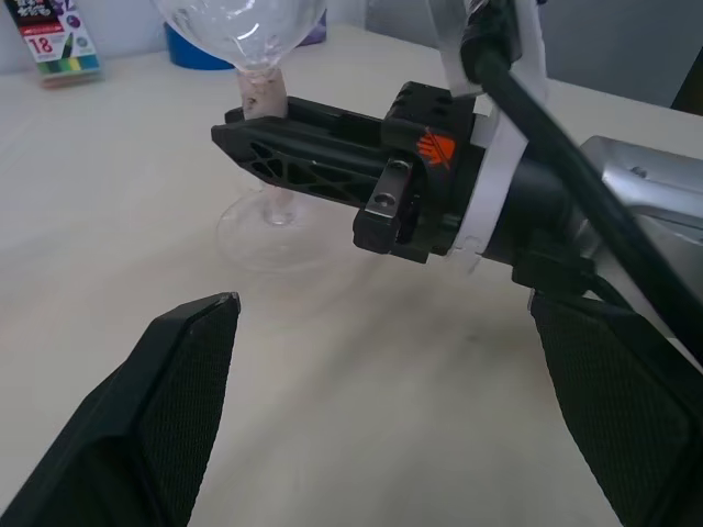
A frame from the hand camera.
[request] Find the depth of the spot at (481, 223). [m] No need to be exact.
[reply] 0.15
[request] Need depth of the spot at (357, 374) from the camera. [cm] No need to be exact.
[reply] 21
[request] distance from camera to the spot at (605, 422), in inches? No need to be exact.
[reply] 3
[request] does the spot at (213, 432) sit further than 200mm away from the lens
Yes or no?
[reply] no
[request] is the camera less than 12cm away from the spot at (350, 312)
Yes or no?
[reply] no
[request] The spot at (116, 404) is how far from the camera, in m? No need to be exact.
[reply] 0.06
